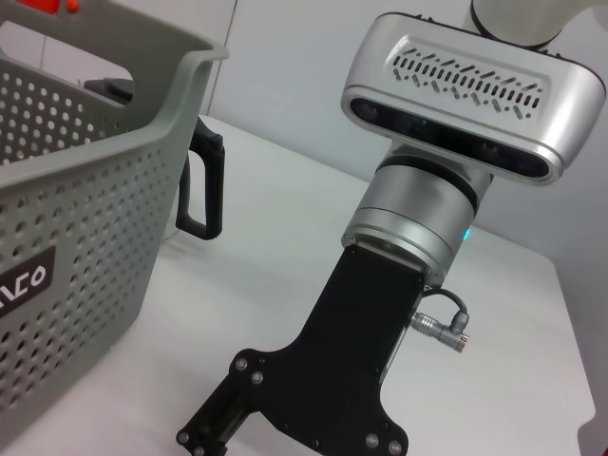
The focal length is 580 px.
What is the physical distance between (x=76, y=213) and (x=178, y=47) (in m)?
0.155

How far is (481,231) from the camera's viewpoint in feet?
2.826

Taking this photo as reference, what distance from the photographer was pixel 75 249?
262mm

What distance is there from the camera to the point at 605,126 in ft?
2.560

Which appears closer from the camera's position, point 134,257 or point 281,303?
point 134,257

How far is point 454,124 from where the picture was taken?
0.234 metres

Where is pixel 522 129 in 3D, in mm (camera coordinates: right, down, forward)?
(87, -40, 226)

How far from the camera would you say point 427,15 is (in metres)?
0.811

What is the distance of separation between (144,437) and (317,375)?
124 millimetres

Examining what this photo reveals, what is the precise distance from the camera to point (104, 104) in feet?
1.289

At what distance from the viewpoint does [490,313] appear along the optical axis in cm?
61.7

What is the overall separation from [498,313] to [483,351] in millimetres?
101

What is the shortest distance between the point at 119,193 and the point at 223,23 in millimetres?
691

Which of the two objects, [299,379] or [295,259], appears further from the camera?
[295,259]

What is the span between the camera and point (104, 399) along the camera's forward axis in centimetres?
33.2

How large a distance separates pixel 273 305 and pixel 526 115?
0.299m

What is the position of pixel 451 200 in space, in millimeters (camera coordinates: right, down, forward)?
(73, -15, 275)

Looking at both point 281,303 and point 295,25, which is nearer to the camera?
point 281,303

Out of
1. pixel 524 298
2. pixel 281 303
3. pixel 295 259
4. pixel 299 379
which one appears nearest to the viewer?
pixel 299 379

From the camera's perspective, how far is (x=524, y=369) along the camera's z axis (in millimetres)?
533

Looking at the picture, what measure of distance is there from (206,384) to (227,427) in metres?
0.113

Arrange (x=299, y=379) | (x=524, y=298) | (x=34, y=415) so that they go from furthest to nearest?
1. (x=524, y=298)
2. (x=34, y=415)
3. (x=299, y=379)

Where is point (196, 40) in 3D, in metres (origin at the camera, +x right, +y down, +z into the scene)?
(-0.061, -0.116, 0.352)
